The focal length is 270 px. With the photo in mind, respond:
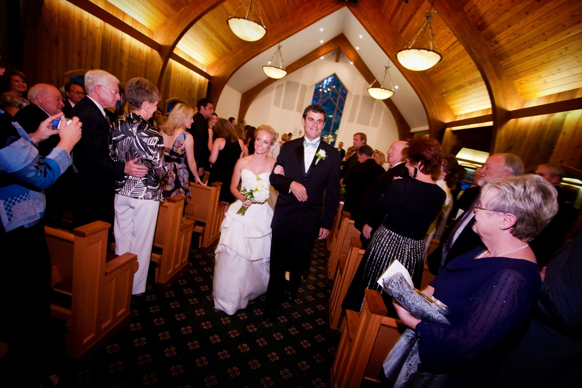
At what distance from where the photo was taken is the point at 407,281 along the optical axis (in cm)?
119

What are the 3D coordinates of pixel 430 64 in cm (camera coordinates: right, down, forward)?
(331, -307, 637)

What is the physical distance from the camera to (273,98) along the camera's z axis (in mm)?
15000

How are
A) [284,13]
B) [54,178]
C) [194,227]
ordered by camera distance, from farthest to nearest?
[284,13] > [194,227] > [54,178]

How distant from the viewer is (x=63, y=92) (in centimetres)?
477

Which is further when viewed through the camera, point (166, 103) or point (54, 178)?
point (166, 103)

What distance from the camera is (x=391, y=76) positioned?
11898 mm

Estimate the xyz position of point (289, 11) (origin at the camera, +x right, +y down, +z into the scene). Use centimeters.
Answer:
(-6, -656, 964)

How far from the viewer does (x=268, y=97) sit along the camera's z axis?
14961 mm

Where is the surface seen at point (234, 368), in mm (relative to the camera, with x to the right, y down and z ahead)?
(-452, 1386, 2139)

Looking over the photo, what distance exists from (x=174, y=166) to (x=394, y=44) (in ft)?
30.5

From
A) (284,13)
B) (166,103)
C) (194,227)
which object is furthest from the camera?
(284,13)

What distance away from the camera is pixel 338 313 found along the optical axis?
2.79 metres

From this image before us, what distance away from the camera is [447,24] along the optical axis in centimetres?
651

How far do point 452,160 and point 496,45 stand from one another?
15.1 ft

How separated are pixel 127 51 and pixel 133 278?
605 cm

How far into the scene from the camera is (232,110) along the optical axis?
44.3ft

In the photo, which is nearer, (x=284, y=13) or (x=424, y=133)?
(x=284, y=13)

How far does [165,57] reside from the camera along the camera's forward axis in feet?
23.8

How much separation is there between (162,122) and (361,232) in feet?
10.9

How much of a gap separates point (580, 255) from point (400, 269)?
2.59ft

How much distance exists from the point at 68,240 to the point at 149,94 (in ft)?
4.12

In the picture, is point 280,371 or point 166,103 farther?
point 166,103
